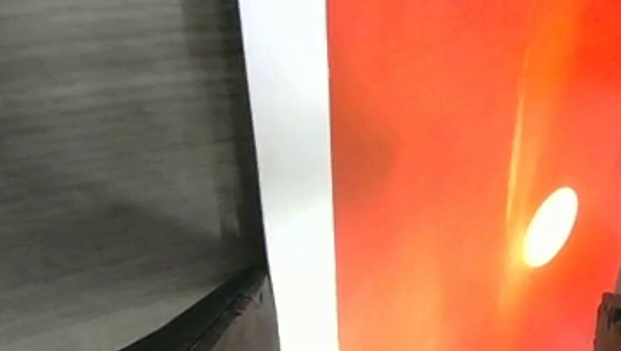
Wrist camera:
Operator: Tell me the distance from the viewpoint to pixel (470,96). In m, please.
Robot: 0.167
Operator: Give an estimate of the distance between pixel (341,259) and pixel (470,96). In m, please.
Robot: 0.047
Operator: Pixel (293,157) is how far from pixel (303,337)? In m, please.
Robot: 0.048
